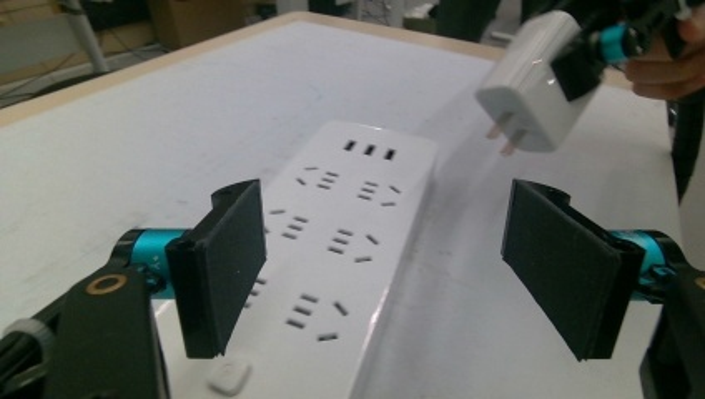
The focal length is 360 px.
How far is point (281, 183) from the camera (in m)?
0.214
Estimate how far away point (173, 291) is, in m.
0.078
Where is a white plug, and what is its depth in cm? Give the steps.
Pixel: (522, 100)
Endpoints: (502, 60), (579, 113)
Size in pixels = sqrt((579 - 502)^2 + (113 - 60)^2) = 93 px
Actual size: about 4.5 cm
Distance = focal length * actual size / size in pixels = 360 * 4.5 / 93 = 17.4 cm
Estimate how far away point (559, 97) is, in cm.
16.8
